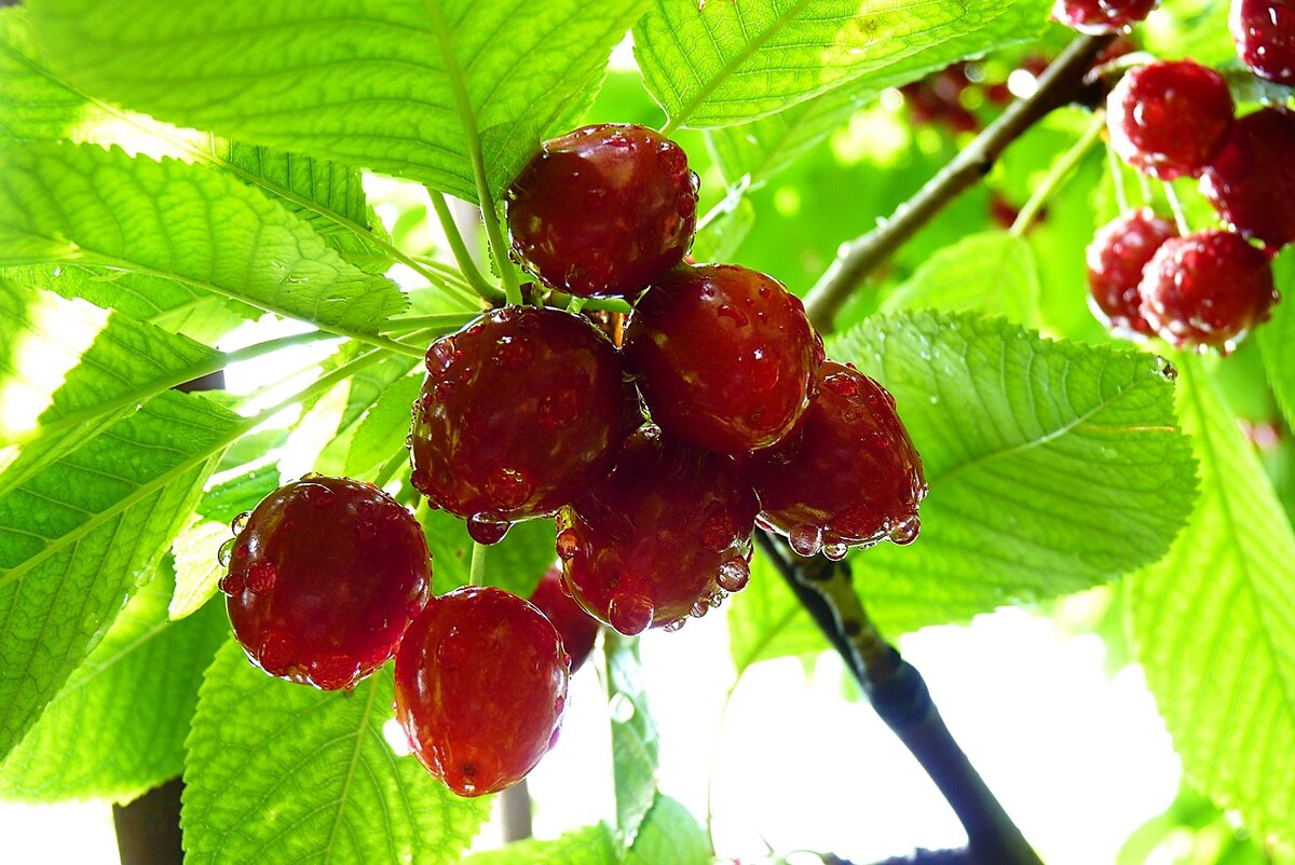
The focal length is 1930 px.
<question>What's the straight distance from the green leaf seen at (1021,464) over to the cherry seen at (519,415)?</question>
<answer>Approx. 95 mm.</answer>
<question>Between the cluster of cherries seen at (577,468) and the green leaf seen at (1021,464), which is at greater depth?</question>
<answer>The green leaf.</answer>
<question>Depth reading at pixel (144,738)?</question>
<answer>Approx. 265 mm.</answer>
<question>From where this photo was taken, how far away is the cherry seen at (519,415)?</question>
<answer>Approx. 182 mm.</answer>
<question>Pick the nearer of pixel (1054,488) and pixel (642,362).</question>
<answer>Pixel (642,362).</answer>
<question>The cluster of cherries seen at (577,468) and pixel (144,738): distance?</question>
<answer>Approx. 108 mm.</answer>
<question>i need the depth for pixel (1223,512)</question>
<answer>Approx. 327 mm.</answer>
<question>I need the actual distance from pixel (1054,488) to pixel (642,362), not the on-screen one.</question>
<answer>Approx. 87 mm.</answer>
